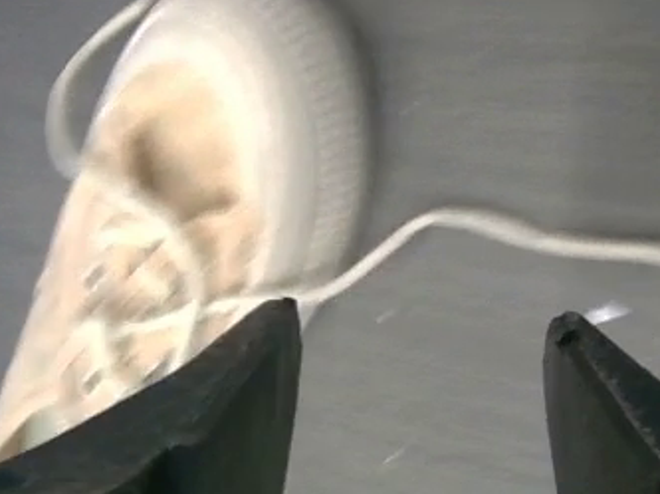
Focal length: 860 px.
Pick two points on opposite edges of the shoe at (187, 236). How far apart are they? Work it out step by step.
Actual size ≈ 9.9 cm
Edge pixels: (66, 202), (323, 274)
Size in pixels = √((323 - 66)² + (274 - 202)²) = 267 px
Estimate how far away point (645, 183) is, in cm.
27.1
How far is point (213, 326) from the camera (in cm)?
29.7
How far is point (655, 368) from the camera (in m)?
0.280
